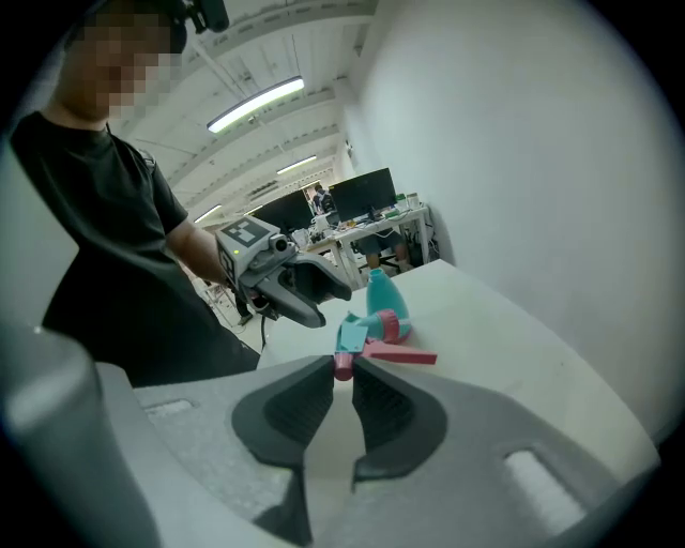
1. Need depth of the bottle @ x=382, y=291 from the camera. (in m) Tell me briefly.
The bottle @ x=382, y=291 lies at roughly 0.267 m from the camera.
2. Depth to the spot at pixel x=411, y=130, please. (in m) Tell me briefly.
The camera sees the spot at pixel x=411, y=130 at a depth of 1.131 m.
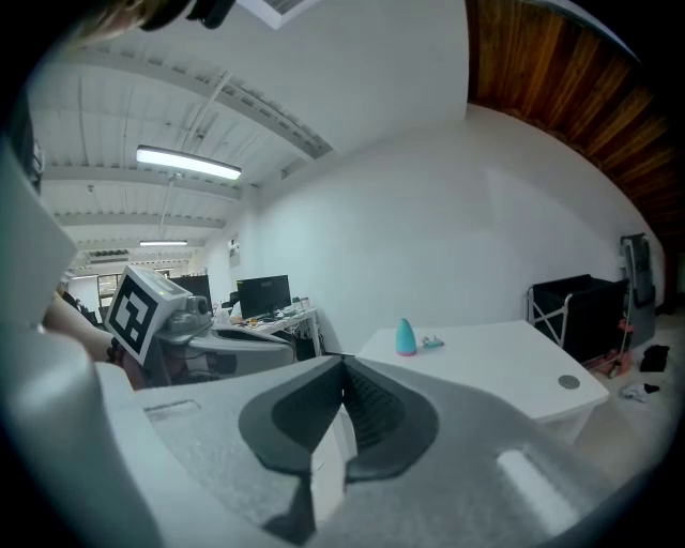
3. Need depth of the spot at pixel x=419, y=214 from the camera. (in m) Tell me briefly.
The spot at pixel x=419, y=214 lies at roughly 1.370 m from the camera.
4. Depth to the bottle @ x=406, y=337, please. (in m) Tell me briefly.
The camera sees the bottle @ x=406, y=337 at a depth of 0.569 m.
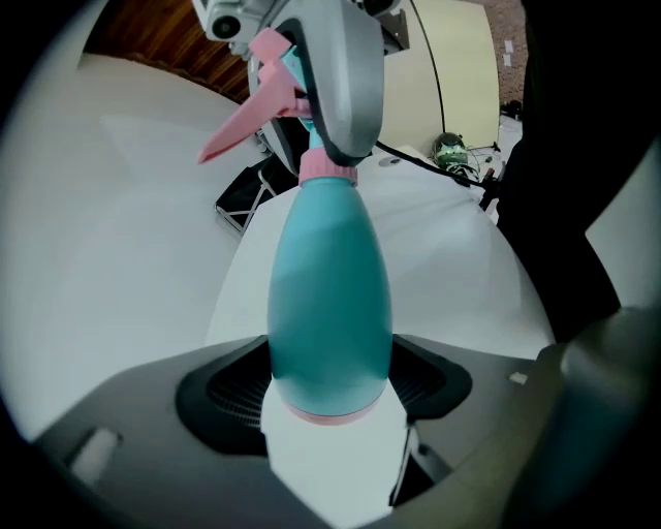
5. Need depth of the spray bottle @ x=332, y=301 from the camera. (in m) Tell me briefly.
The spray bottle @ x=332, y=301 lies at roughly 0.055 m from the camera.
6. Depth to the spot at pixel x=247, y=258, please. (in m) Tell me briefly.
The camera sees the spot at pixel x=247, y=258 at a depth of 0.415 m.
